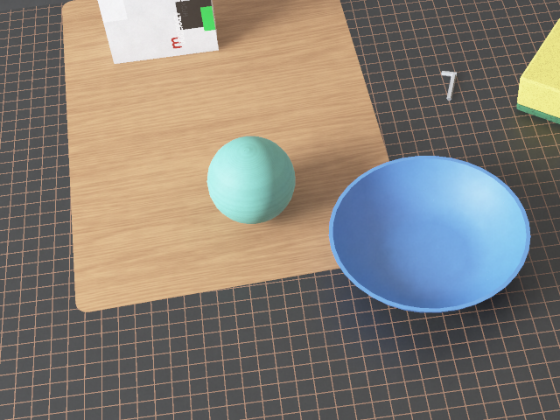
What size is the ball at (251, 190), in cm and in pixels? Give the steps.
Actual span ~ 6.7 cm
Opposite edges: (251, 136), (251, 223)
Apparent span = 223 - 136 = 87 px
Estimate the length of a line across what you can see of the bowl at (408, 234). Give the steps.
Actual span ~ 14.6 cm
Opposite edges: (329, 234), (529, 234)
Apparent span = 529 - 329 = 200 px
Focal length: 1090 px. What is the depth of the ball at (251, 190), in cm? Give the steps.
Depth = focal length * actual span / apparent span = 1090 * 6.7 / 87 = 83.9 cm
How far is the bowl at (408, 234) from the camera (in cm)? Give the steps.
Depth = focal length * actual span / apparent span = 1090 * 14.6 / 200 = 79.6 cm
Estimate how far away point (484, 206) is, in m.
0.84
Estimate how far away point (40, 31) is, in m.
1.04
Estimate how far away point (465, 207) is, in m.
0.84
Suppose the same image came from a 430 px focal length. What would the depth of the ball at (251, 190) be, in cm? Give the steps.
Depth = focal length * actual span / apparent span = 430 * 6.7 / 87 = 33.1 cm
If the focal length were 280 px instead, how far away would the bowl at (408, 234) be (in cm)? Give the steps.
Depth = focal length * actual span / apparent span = 280 * 14.6 / 200 = 20.4 cm
